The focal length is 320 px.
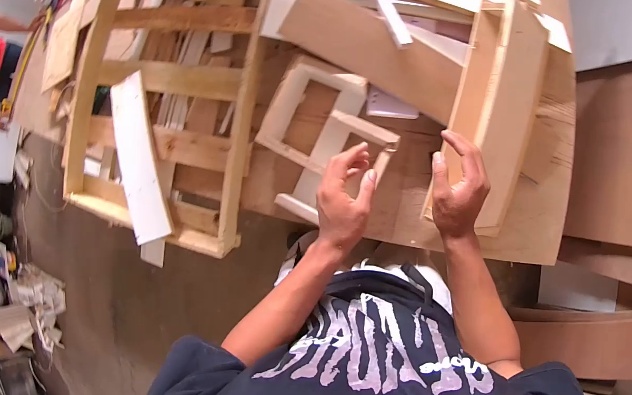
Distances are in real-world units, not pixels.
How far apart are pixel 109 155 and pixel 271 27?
0.631 meters

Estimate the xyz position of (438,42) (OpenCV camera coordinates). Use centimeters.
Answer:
(25.0, -31.3, 57.3)

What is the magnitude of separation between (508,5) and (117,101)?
94.6cm

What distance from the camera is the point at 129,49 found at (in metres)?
0.831

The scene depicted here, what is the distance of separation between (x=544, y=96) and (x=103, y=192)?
1232 mm

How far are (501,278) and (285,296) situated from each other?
1.159 m

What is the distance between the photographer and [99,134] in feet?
2.690

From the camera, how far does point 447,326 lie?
0.430m

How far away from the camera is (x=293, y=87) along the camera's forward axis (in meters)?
0.663

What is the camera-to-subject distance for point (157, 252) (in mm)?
838

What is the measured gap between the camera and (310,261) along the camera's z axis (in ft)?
1.484

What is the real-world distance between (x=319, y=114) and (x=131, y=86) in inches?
20.50

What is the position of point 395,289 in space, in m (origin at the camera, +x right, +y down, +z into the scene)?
(0.128, 0.156, 0.513)

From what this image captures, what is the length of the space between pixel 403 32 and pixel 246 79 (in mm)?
348

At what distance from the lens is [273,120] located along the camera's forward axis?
25.86 inches

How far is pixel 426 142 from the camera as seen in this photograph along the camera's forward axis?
0.711m

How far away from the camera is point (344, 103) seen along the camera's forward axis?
2.303 ft

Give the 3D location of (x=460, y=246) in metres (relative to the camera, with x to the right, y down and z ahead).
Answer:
(0.203, 0.075, 0.424)
